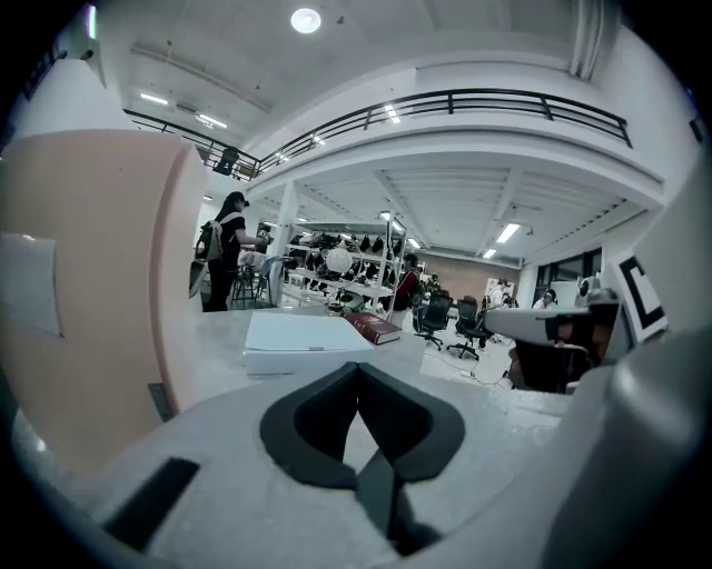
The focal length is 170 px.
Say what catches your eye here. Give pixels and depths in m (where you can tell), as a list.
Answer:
- pink box [89, 301]
- white box [306, 338]: 0.418 m
- book [377, 326]: 0.672 m

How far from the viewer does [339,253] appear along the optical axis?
803mm

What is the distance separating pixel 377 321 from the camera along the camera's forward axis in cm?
73.6

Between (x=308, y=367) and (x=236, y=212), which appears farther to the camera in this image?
(x=236, y=212)

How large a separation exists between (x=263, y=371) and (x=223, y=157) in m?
5.761

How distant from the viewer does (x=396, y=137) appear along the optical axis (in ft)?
5.396

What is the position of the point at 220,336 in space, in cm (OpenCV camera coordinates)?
(-39.8, 17.0, 40.5)

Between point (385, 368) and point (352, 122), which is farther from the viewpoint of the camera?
point (352, 122)

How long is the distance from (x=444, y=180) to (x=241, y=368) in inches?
121.70

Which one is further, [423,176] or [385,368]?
[423,176]

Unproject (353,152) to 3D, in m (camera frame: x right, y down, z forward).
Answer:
(-0.035, -1.737, 1.994)

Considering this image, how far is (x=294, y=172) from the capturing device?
2.710 meters

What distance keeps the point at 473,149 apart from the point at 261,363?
2.201 metres

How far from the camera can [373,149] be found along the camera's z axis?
1827 mm

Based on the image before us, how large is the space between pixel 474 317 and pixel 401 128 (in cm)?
341.8

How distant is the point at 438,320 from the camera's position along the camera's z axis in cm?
332.4

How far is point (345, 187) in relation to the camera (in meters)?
3.253

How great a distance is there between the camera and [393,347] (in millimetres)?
603
